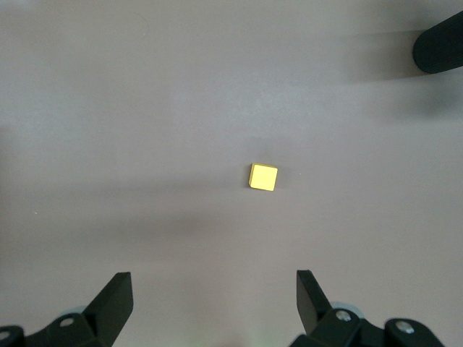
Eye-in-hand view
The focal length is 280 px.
Input: Which direction and how far sideways to align the fingertips with the yellow block?
A) left 7.8 cm B) right 7.8 cm
Output: B
Input: Please tell me the depth of the yellow block as seen from the camera.
A) 60.0 cm B) 42.7 cm
Output: A
